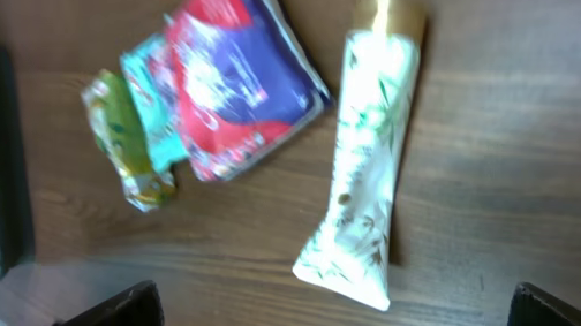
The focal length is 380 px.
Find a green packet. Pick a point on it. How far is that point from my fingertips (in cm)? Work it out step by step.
Where the fingertips would meet: pixel (332, 302), depth ≈ 9.5 cm
Green packet: pixel (148, 186), depth ≈ 36.8 cm
Forward = object depth - fingertip depth = 36.8 - 9.5 = 27.3 cm
Right of the fingertips ≈ -18.3 cm
Down from the fingertips ≈ -1.4 cm
Distance = sqrt(forward^2 + right^2 + down^2) = sqrt(27.3^2 + (-18.3)^2 + (-1.4)^2) = 32.9 cm
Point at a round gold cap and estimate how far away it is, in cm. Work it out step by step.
Location: (389, 13)
Edges: (357, 5), (424, 22)
Span in pixels = sqrt((424 - 357)^2 + (22 - 5)^2) = 69 px
Real span ≈ 4.5 cm
Distance from the camera = focal length * real span / span in pixels = 380 * 4.5 / 69 = 24.8 cm
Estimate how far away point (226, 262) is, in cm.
37.5
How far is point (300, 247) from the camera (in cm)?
33.1
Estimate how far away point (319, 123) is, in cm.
30.7
